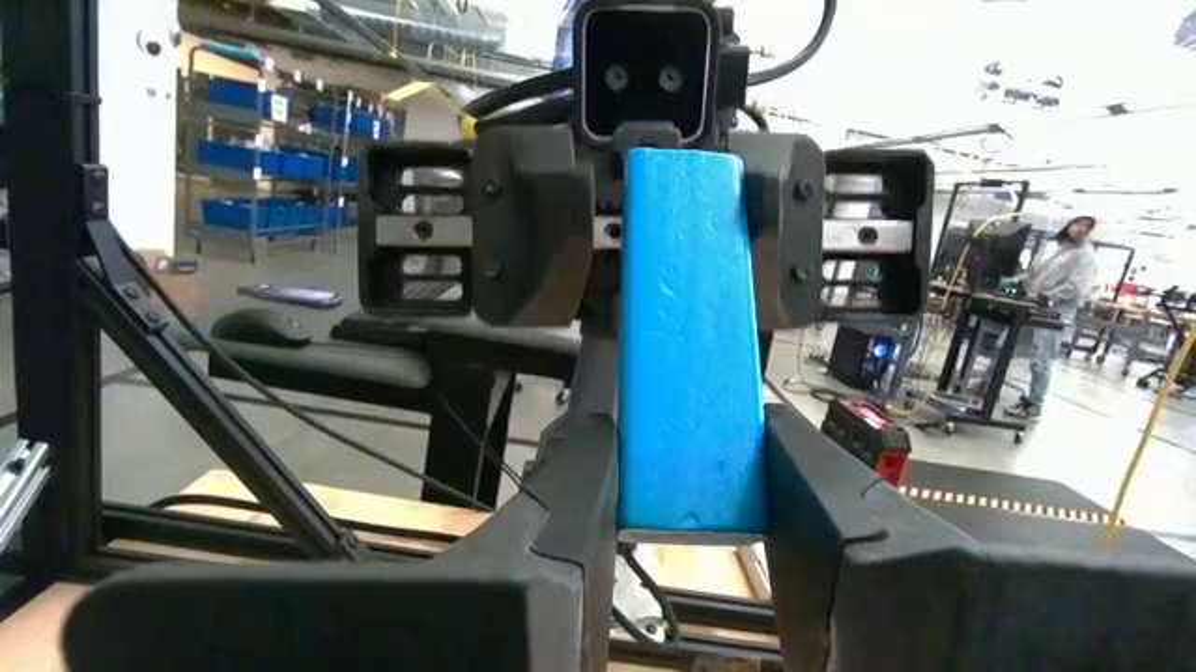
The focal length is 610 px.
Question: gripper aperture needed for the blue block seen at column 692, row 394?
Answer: 2.3cm

